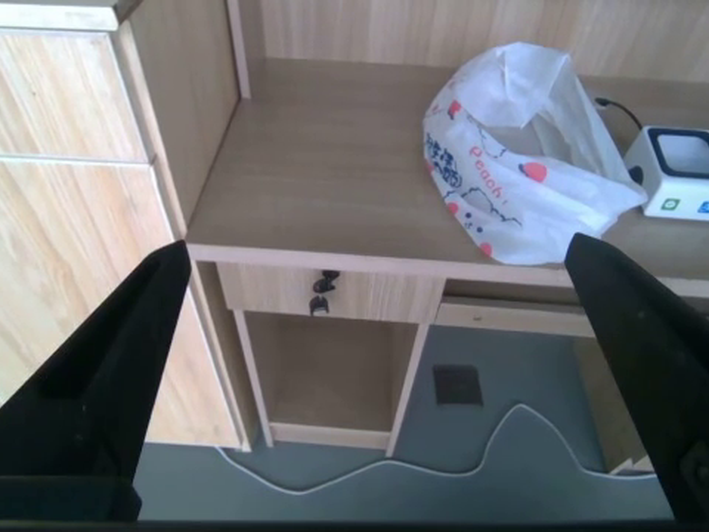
- Looking at this photo, what's the depth of point (414, 203)?
- 0.572m.
- I'm trying to tell which is farther from the camera, point (399, 257) or point (71, 389).
- Point (399, 257).
- Point (200, 212) is how far from the camera?
- 0.542m.
- Depth to point (222, 417), please.
- 0.802m.
- Estimate, in the real 3D scene, the distance from point (414, 203) to point (377, 53).
- 0.318m.
